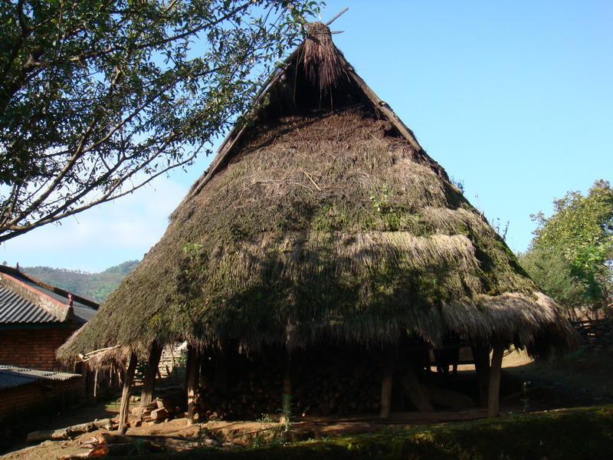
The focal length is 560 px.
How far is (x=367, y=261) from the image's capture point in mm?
9242

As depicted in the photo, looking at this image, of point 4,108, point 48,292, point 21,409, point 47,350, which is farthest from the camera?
point 48,292

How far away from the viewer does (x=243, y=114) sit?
7.90m

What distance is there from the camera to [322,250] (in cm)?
952

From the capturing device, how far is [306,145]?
12.4 metres

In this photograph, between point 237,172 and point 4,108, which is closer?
point 4,108

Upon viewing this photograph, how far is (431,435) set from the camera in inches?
229

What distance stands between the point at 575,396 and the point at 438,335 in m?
6.11

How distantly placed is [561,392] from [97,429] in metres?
10.4

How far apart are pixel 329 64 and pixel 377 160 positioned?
2.74 m

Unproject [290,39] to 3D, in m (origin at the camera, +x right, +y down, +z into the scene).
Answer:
(-0.22, -2.50, 7.34)

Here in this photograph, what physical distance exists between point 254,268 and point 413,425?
3606 mm

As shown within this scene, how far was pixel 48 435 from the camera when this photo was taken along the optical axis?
35.5 feet

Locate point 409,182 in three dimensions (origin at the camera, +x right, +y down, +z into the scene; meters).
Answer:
(2.02, -0.94, 10.96)

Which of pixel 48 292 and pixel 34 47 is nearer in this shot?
pixel 34 47

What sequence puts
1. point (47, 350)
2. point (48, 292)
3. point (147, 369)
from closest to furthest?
point (147, 369), point (47, 350), point (48, 292)

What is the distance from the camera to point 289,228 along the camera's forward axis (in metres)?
10.0

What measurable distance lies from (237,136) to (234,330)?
18.2 feet

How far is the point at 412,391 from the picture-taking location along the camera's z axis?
10047 mm

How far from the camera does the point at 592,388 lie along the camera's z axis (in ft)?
46.8

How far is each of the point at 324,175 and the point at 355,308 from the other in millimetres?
3565

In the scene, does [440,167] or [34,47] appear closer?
[34,47]

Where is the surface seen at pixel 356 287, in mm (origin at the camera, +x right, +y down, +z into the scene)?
(804, 927, 8961)
